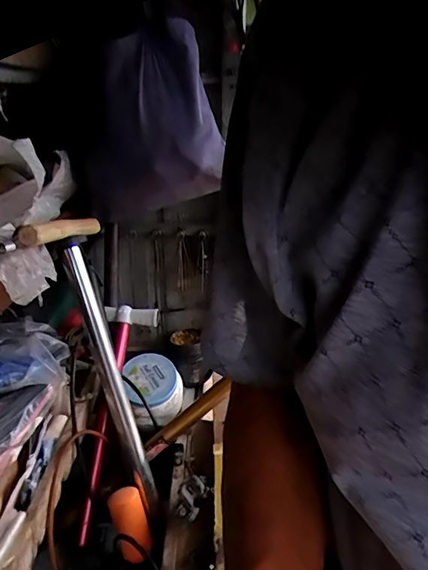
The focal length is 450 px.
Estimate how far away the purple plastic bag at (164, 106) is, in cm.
77.4
